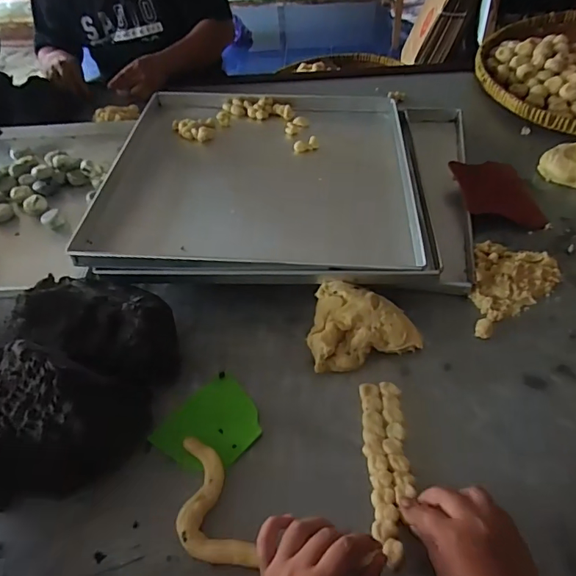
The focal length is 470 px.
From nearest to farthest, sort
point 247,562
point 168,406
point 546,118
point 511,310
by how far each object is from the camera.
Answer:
point 247,562 → point 168,406 → point 511,310 → point 546,118

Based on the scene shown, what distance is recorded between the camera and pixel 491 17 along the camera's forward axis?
205.9 cm

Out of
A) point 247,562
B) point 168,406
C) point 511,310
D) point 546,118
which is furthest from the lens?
point 546,118

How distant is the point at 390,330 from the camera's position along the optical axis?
0.615 metres

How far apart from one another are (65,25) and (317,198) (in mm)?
1006

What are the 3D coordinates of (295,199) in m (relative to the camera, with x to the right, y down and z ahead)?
(0.013, -0.147, 0.783)

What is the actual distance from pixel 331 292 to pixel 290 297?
6.3cm

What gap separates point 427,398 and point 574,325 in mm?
242

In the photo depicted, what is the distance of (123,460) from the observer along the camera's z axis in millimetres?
544

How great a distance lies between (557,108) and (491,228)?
0.405 metres

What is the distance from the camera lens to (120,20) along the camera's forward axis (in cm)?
124.5

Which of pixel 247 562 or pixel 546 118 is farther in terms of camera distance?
pixel 546 118

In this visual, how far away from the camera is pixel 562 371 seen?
0.584 m

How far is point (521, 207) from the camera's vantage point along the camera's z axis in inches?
30.49

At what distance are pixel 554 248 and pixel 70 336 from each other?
2.312 feet

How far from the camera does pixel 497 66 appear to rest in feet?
3.533

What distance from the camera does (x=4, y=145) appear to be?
1062 mm

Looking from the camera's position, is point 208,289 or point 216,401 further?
point 208,289

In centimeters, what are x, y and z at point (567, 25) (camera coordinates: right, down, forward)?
(70.5, -66.2, 119.0)

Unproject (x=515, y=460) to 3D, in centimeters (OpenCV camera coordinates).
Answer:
(25.0, 18.9, 51.9)

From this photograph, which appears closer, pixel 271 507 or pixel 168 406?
pixel 271 507

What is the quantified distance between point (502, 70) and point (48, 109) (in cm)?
104.9

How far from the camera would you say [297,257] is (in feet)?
2.282
